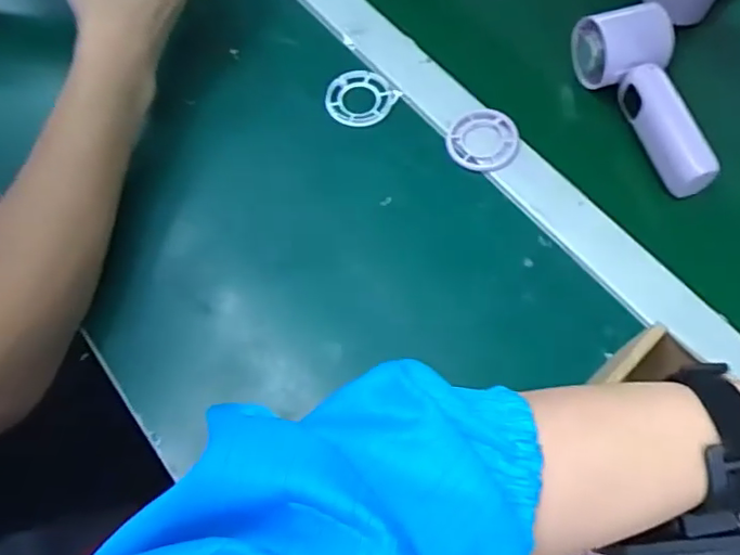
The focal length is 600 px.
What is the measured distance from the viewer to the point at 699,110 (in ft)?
1.64

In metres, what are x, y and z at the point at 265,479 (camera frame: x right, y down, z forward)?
(-0.033, 0.064, 0.192)

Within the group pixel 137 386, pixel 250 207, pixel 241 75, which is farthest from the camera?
pixel 241 75

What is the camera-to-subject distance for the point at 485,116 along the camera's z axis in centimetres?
47.3

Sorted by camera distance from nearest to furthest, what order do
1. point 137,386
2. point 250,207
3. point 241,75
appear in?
point 137,386
point 250,207
point 241,75

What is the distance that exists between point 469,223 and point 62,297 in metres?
0.28

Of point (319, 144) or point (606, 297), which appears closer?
point (606, 297)

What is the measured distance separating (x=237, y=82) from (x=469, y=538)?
1.379ft

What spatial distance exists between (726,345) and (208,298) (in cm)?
34.9

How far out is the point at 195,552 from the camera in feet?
0.56

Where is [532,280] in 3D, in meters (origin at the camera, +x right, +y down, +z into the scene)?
(0.114, 0.002, 0.424)

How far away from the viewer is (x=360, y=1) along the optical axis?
0.54m

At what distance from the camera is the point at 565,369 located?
397mm

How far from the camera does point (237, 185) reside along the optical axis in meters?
0.46

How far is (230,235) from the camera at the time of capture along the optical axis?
44.4 centimetres

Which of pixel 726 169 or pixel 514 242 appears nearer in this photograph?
pixel 514 242

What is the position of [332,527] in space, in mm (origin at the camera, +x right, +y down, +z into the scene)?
(-11, 74, 180)

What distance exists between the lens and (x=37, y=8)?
25.49 inches

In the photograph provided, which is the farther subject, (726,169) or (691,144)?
(726,169)

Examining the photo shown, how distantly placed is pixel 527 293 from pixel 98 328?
0.30 m

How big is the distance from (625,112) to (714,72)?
4.21 inches

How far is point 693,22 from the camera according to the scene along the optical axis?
51.3 centimetres

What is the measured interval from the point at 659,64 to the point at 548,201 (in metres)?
0.14
